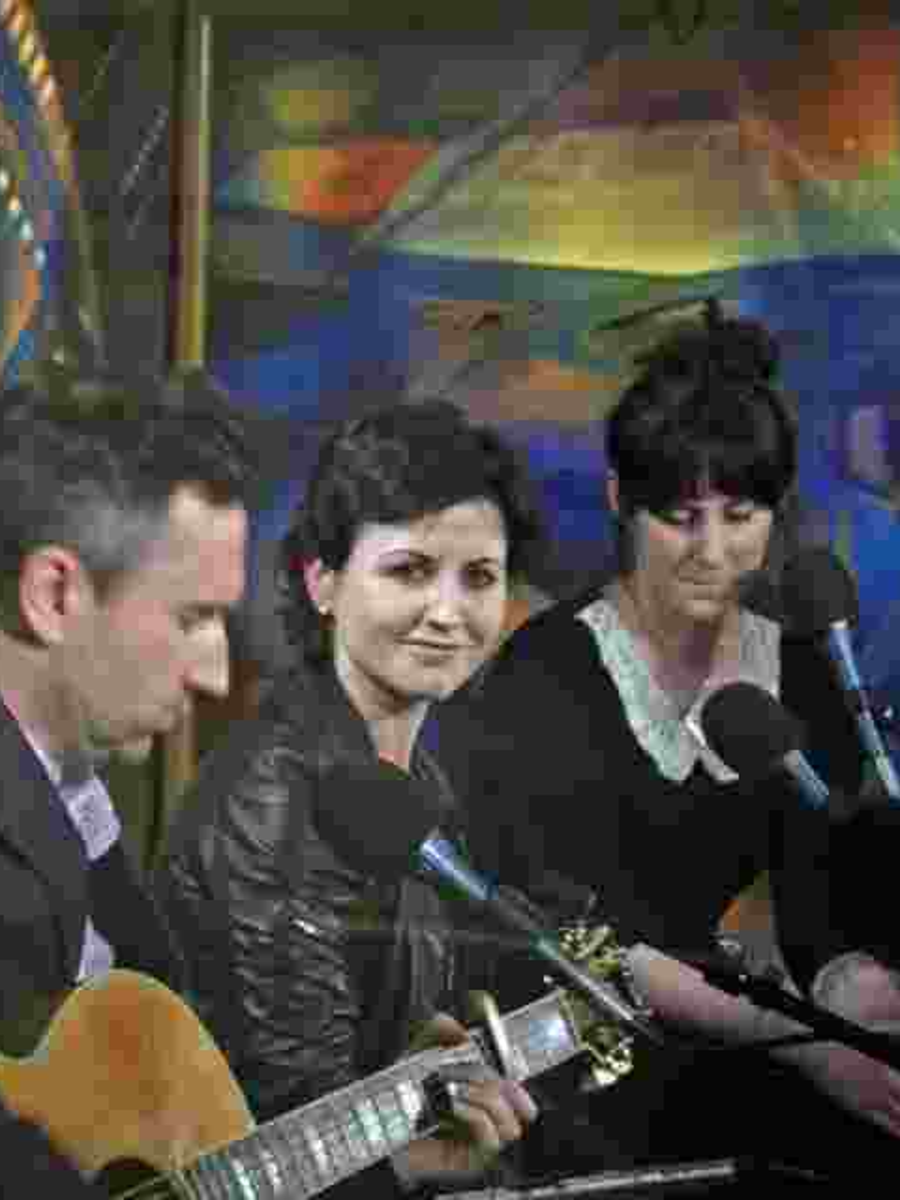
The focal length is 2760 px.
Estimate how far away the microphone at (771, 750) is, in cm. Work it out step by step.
Edges: (712, 690), (824, 802)
Real span across the line of sight ≈ 20.9 cm
Apparent span = √((824 − 712)² + (802 − 690)²) = 158 px
Distance = focal length × real span / apparent span = 2760 × 20.9 / 158 = 365.1 cm
